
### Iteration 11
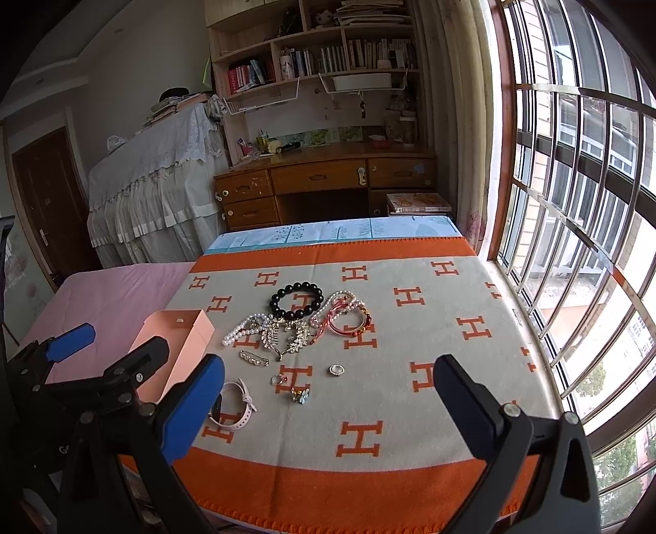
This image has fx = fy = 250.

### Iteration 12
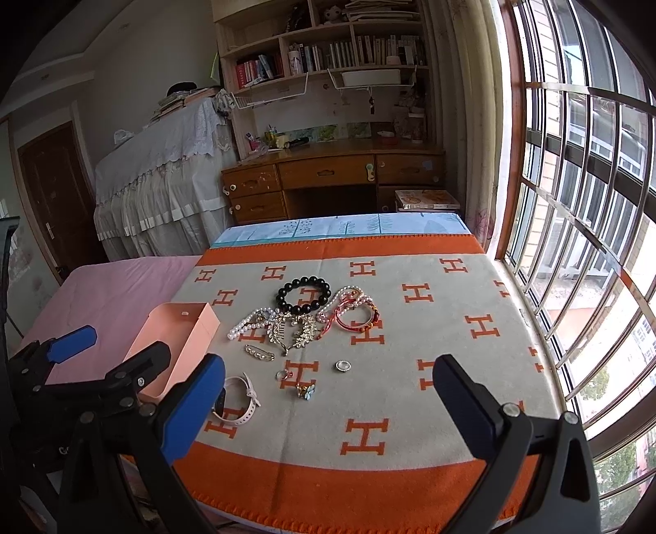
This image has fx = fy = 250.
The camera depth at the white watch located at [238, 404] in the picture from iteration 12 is 28 cm.

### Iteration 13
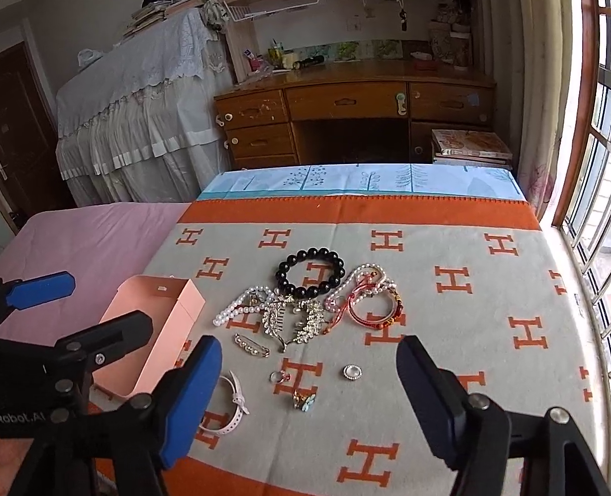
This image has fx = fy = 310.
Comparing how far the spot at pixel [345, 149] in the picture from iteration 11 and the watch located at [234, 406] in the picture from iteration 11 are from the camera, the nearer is the watch located at [234, 406] in the picture from iteration 11.
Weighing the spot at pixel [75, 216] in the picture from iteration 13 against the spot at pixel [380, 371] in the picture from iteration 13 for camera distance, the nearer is the spot at pixel [380, 371] in the picture from iteration 13.
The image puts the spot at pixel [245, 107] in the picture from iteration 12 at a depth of 117 cm.
